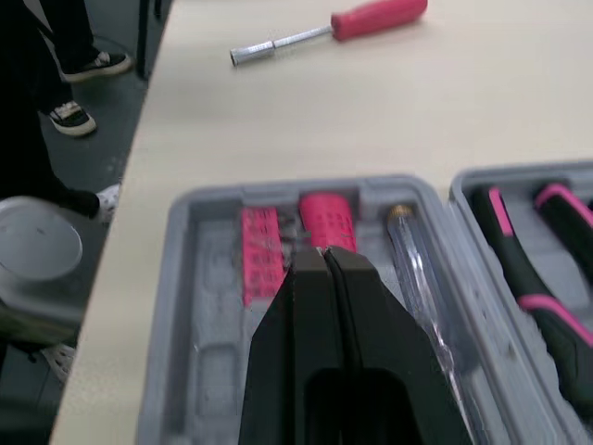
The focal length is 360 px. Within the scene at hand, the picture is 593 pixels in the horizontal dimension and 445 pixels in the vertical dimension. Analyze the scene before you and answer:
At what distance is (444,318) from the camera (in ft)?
0.440

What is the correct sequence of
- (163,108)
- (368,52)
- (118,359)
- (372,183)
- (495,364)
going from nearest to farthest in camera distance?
(495,364)
(118,359)
(372,183)
(163,108)
(368,52)

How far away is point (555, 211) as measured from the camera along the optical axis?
165 mm

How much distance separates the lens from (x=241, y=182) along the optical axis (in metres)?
0.199

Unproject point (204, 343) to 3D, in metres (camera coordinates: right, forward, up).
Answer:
(-0.036, 0.140, -0.046)

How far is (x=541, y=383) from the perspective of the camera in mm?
116

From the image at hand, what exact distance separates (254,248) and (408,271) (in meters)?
0.063

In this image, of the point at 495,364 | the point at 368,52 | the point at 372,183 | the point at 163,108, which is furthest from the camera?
the point at 368,52

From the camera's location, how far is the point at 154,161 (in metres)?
0.210

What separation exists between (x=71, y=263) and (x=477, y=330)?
10.28 inches

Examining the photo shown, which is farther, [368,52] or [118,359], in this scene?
[368,52]

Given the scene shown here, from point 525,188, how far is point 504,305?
0.240ft

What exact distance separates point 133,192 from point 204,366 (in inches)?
4.24

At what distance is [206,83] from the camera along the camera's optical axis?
0.257 meters

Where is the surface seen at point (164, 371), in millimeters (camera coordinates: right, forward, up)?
(-43, 117, -48)

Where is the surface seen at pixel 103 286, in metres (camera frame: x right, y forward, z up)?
(-0.087, 0.162, -0.028)

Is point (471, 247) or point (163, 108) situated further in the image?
point (163, 108)

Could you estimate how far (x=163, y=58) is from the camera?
27.9cm

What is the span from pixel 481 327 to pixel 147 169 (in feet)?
0.600

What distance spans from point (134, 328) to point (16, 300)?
0.134m

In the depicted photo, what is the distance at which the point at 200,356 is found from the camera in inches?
5.38

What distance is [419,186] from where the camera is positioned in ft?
0.539

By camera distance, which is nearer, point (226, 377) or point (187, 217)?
point (226, 377)
